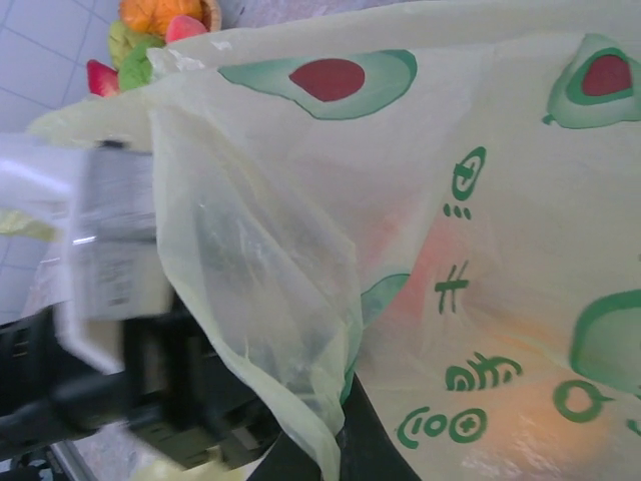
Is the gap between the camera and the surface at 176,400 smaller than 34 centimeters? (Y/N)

Y

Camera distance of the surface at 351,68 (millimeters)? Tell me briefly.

The surface at 351,68 lies at roughly 249 millimeters from the camera.

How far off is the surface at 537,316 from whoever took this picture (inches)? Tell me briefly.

Relative to the camera, the surface at 537,316 sits at a depth of 8.5 inches.

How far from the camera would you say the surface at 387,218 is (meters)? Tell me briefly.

The estimated depth of the surface at 387,218 from the camera is 0.242 meters.

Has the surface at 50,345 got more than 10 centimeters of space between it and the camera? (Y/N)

Y

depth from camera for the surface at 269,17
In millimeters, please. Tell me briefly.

The surface at 269,17 appears at a camera distance of 407 millimeters.

